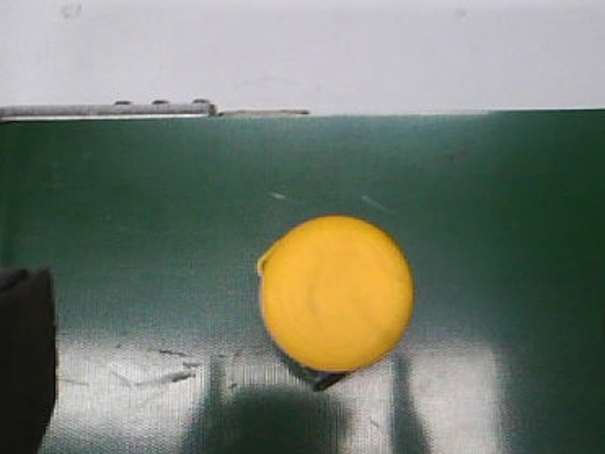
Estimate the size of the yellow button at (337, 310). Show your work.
Actual size ≈ 3.8 cm
Endpoints: (330, 216), (343, 370)
Size in pixels = √((343 − 330)² + (370 − 216)²) = 155 px
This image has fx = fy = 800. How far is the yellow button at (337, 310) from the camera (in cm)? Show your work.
Distance from the camera = focal length × actual size / size in pixels = 800 × 3.8 / 155 = 19.6 cm
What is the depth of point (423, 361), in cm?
25.8
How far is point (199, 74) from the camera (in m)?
0.354
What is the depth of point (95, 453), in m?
0.248
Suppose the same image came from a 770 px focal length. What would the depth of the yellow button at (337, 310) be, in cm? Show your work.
Distance from the camera = focal length × actual size / size in pixels = 770 × 3.8 / 155 = 18.9 cm
